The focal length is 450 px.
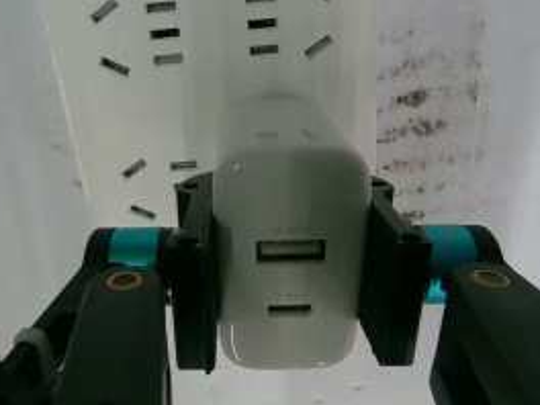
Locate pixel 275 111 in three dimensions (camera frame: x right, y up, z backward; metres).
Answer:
(0.001, 0.021, -0.102)

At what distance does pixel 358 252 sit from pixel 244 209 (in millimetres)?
26

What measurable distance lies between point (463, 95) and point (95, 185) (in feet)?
0.410

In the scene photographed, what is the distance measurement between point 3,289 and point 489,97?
0.195m

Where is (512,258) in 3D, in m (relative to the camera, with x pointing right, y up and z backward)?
(0.097, -0.023, -0.186)

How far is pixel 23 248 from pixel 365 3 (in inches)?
5.67

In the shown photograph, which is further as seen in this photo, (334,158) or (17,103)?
(17,103)

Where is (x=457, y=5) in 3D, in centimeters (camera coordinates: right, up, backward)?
(5.9, 6.3, -14.6)

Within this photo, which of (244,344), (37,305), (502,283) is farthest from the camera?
(37,305)

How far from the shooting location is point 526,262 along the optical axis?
187 mm

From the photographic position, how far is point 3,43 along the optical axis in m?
0.136

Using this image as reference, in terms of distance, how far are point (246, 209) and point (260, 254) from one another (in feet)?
0.036

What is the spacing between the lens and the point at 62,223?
0.160 meters

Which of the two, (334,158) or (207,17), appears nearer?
(334,158)

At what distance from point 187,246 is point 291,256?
0.074 ft

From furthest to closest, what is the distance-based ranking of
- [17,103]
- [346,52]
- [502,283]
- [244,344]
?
[17,103] → [346,52] → [244,344] → [502,283]

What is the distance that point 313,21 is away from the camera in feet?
0.382

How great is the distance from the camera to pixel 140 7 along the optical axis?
0.111 meters

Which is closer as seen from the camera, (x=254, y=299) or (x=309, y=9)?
(x=254, y=299)

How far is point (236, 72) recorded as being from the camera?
11.9cm

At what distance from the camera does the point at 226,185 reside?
0.285 feet

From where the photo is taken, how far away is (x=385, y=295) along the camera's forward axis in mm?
87

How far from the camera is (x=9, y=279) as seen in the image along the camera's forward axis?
166mm
